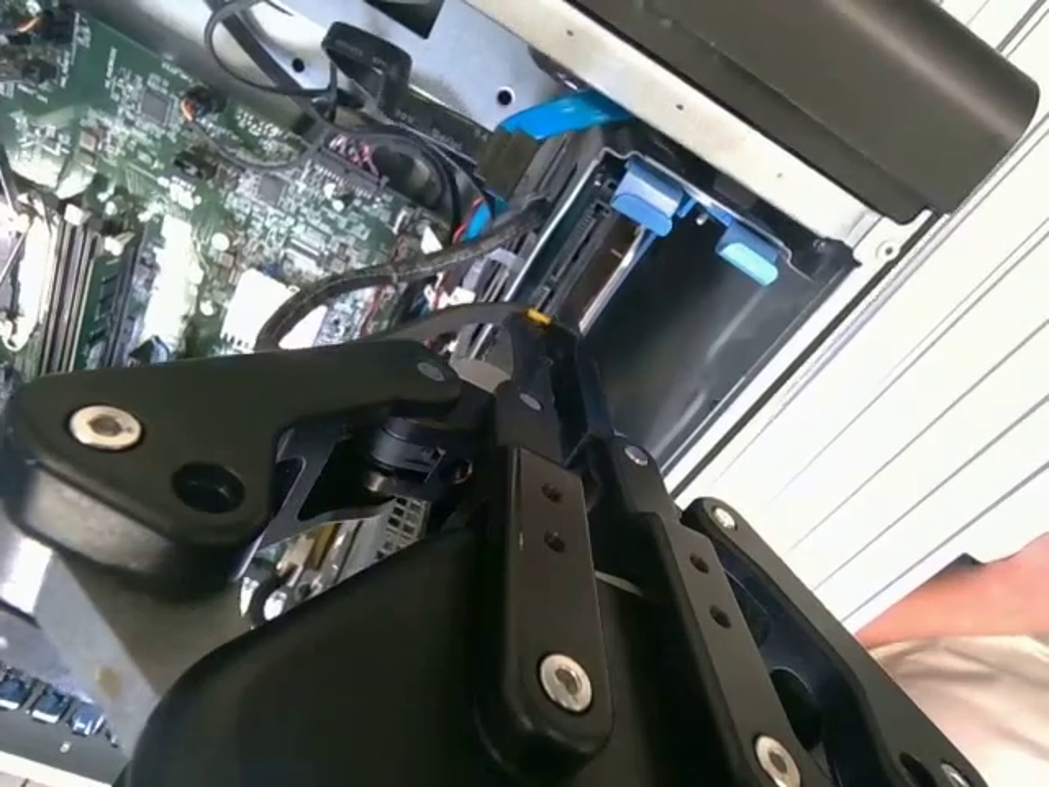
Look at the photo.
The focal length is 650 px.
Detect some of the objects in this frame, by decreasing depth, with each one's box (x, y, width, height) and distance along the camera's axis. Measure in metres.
1. green motherboard: [0, 0, 444, 379]; 0.329 m
2. blue plastic latch: [611, 159, 74, 77]; 0.164 m
3. blue plastic latch: [716, 223, 63, 64]; 0.164 m

